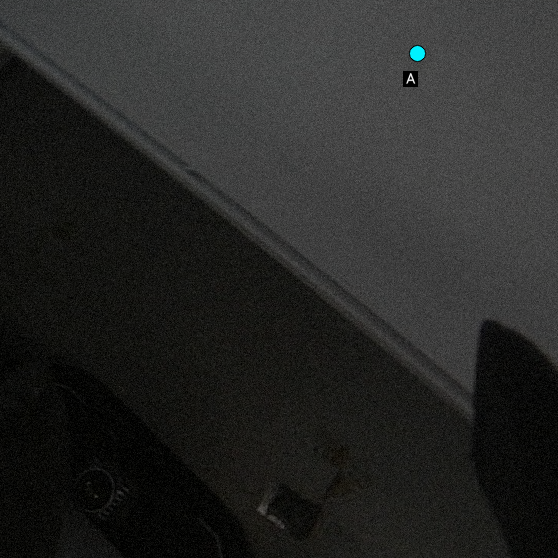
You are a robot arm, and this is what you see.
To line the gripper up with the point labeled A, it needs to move 6.2 centimetres right.
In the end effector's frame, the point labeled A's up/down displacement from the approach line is 1.9 centimetres up.
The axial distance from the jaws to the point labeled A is 22.5 centimetres.
